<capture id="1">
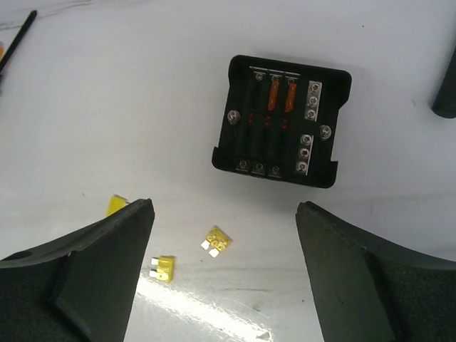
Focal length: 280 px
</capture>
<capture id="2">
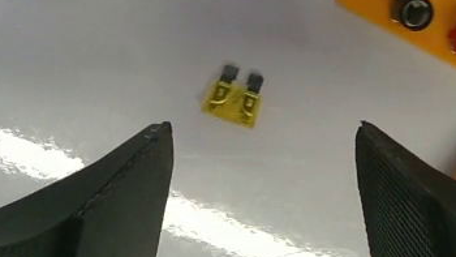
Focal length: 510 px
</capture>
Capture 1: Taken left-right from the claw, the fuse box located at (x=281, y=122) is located 1.7 inches to the right.
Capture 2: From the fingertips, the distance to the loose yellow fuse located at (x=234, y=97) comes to 1.1 inches.
